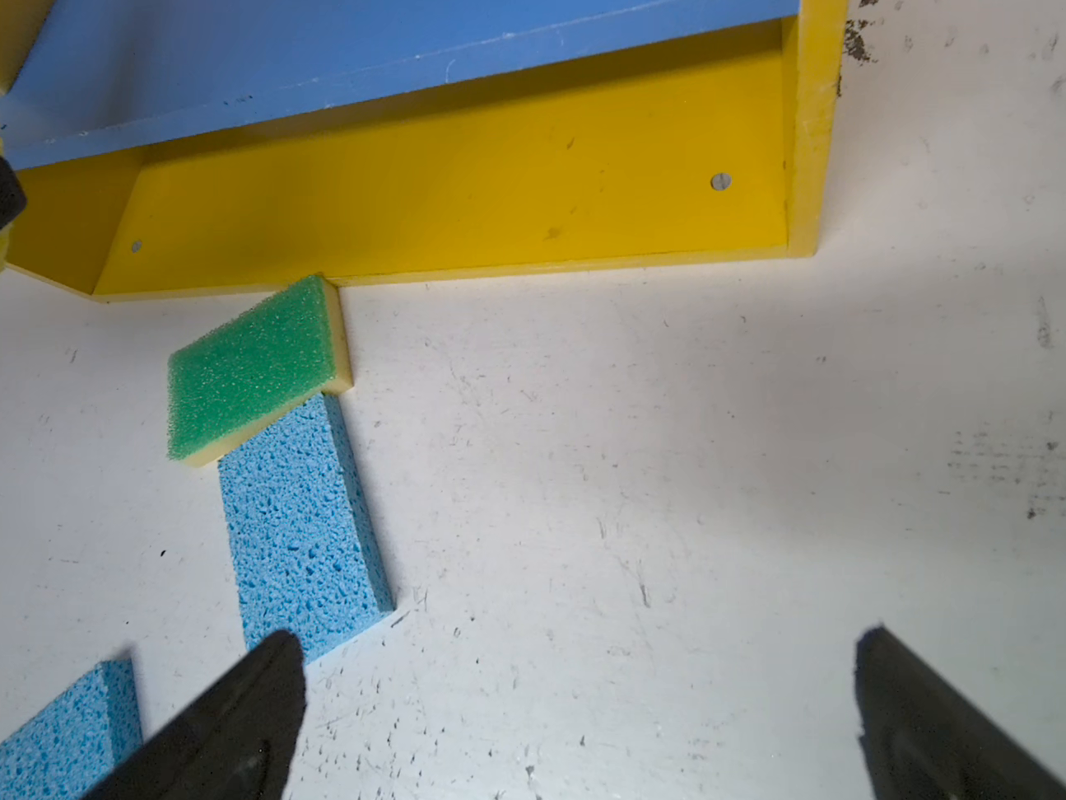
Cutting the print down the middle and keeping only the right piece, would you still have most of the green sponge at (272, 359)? no
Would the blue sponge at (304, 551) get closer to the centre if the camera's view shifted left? yes
